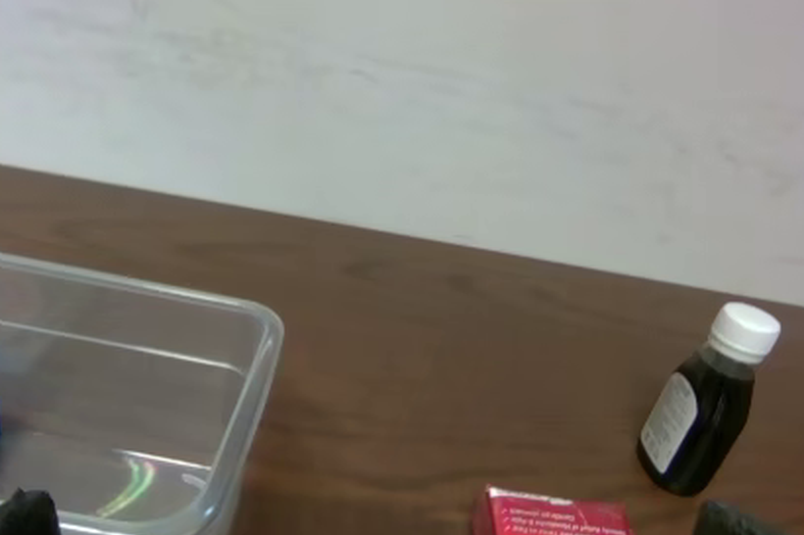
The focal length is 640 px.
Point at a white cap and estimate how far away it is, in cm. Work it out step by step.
Location: (746, 328)
Opposite edges: (731, 358), (756, 309)
Apparent size = sqrt((756 - 731)^2 + (358 - 309)^2) = 55 px
Real size: about 2.9 cm
Depth = focal length * real size / apparent size = 640 * 2.9 / 55 = 33.7 cm
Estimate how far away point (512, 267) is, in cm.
59.6
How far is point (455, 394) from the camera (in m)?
0.41
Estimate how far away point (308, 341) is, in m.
0.44
